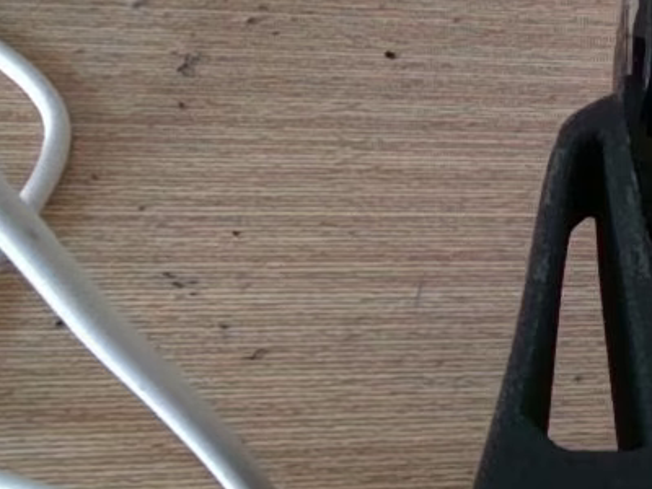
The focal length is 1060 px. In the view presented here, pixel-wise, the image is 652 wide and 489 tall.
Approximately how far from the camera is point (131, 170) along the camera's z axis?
146 millimetres

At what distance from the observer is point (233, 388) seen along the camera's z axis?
133mm

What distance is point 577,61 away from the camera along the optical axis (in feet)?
0.491

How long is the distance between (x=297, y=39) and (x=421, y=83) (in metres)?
0.019

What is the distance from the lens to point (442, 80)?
0.149 meters

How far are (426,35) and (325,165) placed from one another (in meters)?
0.026

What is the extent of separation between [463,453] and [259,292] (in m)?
0.033

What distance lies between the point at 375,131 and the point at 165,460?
0.050 m

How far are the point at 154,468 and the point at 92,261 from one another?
0.028m

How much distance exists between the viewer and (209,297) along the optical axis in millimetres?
138

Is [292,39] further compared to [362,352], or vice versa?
[292,39]

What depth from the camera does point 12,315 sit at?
13.9 cm

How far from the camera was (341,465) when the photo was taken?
0.127 metres

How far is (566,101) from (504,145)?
12mm

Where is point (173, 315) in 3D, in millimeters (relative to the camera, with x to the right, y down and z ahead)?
(-17, 8, 137)

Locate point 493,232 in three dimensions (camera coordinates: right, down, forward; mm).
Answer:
(22, -2, 138)

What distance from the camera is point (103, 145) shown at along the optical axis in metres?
0.148

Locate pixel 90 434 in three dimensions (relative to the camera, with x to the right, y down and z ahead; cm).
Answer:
(-2.6, 2.1, 13.1)

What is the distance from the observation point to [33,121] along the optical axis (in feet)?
0.492
